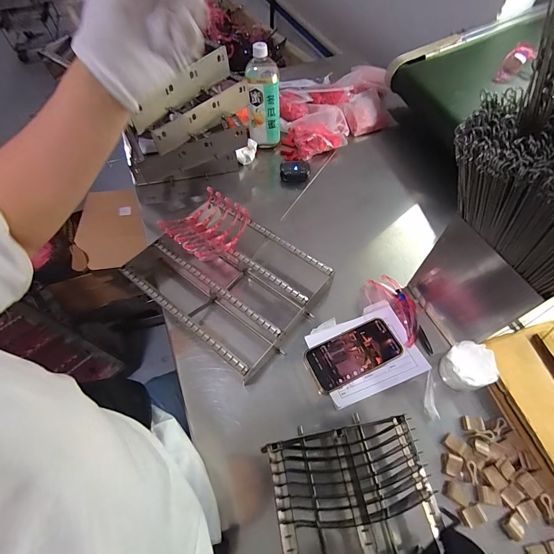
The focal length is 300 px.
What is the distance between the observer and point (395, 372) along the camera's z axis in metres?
0.500

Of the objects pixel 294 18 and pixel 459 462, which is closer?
pixel 459 462

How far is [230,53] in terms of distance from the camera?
967mm

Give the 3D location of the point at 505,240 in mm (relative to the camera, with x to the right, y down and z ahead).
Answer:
(277, -45, 366)

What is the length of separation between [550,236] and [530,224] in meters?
0.023

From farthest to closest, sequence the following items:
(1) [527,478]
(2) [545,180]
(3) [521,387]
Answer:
(3) [521,387]
(1) [527,478]
(2) [545,180]

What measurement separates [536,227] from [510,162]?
0.250 ft

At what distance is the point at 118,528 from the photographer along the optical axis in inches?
8.06

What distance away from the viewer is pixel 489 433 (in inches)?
17.39

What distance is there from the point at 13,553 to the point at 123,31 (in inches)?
15.23

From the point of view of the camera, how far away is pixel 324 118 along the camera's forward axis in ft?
2.709

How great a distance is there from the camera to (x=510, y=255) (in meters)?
0.369

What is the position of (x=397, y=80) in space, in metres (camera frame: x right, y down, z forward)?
(0.331, -0.540, 0.830)

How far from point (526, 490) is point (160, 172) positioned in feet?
2.743

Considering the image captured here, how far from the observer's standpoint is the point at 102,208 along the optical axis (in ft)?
3.175

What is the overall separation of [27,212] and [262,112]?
0.561 meters

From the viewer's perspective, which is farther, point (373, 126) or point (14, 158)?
point (373, 126)

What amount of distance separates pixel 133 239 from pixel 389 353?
721 millimetres

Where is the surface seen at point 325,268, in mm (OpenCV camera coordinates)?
(88, -14, 544)

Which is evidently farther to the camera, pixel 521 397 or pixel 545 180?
pixel 521 397

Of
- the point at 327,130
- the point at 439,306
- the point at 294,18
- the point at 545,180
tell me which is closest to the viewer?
the point at 545,180

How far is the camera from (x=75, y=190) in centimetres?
34.6

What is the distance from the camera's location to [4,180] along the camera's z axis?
0.322 metres
